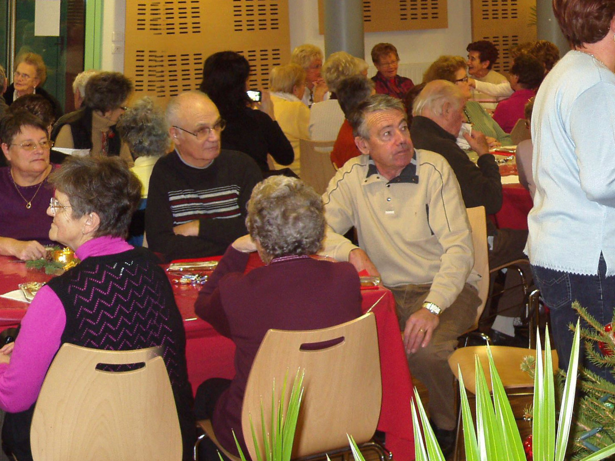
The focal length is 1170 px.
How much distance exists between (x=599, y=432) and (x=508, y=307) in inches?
128

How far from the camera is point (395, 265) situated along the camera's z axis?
4.46m

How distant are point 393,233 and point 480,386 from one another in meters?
3.00

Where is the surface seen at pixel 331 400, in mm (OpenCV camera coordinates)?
(61, 459, 3207)

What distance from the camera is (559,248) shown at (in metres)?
3.24

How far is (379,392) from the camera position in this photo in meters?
3.33

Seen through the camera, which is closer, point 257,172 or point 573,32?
point 573,32

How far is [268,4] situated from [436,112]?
7.08 meters

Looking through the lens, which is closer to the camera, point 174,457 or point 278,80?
point 174,457

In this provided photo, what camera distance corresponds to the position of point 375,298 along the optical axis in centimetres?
373

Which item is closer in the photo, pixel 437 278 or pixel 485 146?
pixel 437 278

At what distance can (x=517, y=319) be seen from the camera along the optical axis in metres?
5.81

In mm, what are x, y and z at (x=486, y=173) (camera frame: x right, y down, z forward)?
(799, -256, 5333)

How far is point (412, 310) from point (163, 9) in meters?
7.85

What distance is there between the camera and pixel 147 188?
5.30 metres

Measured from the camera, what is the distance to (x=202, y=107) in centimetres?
473

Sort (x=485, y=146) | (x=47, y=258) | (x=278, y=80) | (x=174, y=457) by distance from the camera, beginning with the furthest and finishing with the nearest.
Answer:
(x=278, y=80) > (x=485, y=146) > (x=47, y=258) > (x=174, y=457)

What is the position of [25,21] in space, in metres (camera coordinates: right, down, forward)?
(-2.78, -2.05, 11.32)

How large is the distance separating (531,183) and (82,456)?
7.31 ft

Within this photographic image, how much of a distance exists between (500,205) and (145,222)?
1.58 m

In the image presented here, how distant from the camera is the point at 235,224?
4636mm

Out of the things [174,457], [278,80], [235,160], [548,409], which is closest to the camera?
[548,409]

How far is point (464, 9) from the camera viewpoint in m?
13.4
